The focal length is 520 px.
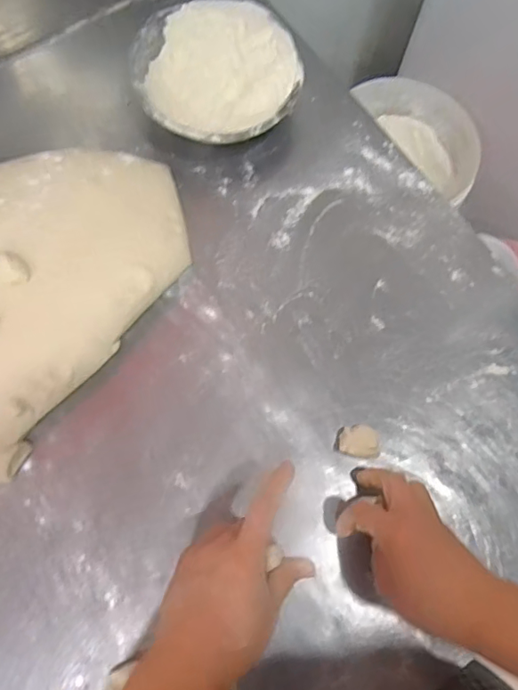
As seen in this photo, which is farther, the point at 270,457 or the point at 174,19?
the point at 174,19

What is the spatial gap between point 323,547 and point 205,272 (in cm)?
28.8

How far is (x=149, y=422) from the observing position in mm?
485

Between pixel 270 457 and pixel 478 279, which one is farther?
pixel 478 279

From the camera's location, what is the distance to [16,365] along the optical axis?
1.479 feet

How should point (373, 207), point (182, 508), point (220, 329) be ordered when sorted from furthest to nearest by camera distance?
1. point (373, 207)
2. point (220, 329)
3. point (182, 508)

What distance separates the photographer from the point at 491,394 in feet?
1.665

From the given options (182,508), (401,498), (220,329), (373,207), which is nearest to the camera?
(401,498)

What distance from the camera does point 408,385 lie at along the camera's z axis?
1.675 feet

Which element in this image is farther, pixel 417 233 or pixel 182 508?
pixel 417 233

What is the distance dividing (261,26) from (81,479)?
1.641 ft

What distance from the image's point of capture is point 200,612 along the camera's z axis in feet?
1.046

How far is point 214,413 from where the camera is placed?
49.3 centimetres

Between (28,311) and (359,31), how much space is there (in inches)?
34.80

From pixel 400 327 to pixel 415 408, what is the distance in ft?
0.275

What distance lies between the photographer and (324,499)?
469mm

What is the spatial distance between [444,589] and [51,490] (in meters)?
0.335

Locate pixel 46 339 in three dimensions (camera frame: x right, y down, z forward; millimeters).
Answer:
(-186, -5, 457)

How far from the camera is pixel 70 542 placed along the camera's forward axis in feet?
1.479

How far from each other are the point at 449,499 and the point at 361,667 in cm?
16.2

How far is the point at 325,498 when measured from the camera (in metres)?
0.470

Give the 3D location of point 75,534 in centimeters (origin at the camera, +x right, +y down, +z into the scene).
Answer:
(-16.1, 16.6, 45.3)

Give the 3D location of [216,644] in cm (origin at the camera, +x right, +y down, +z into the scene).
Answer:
(-2.6, 18.3, 31.5)
